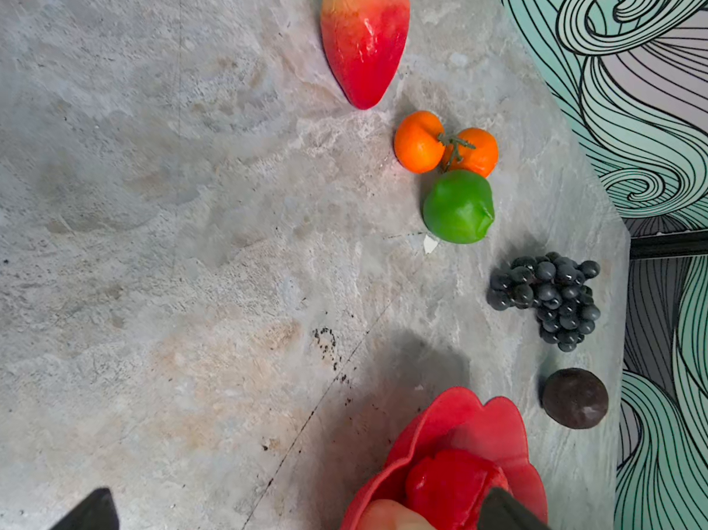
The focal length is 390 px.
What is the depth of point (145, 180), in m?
0.19
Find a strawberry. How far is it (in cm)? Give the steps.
Location: (366, 4)
Endpoints: (320, 12), (407, 32)
Apparent size = √((407 - 320)² + (32 - 12)²) = 89 px
True size ≈ 5.8 cm
Distance = focal length × true size / apparent size = 390 × 5.8 / 89 = 25.4 cm
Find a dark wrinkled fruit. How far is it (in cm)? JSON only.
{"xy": [576, 397], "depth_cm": 41.6}
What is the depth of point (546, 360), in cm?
47.3
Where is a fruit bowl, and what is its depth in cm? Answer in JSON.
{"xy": [467, 424], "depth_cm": 29.7}
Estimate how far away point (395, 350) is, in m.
0.30
